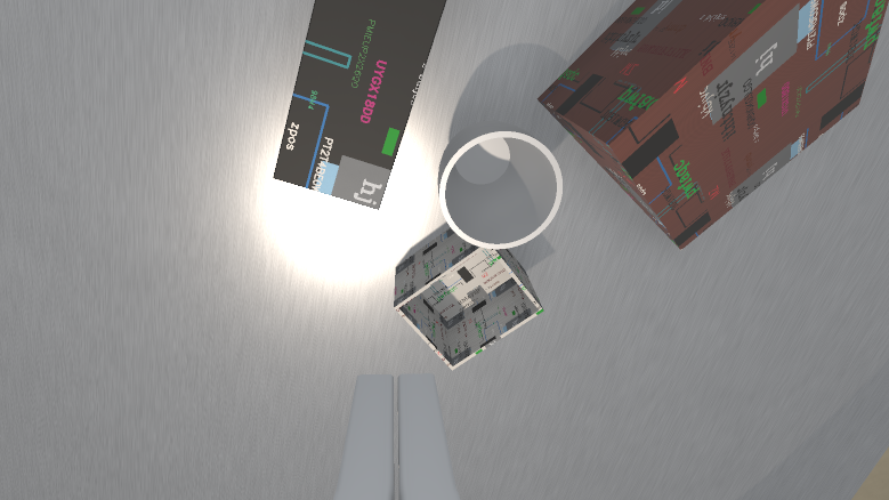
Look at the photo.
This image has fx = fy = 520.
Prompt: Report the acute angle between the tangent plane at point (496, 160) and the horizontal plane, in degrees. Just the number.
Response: 0

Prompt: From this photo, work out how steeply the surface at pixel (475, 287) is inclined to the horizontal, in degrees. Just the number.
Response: 0

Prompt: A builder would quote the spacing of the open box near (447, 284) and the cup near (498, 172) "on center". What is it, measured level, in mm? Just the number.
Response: 90

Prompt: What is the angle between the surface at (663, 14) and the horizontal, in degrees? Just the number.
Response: 90

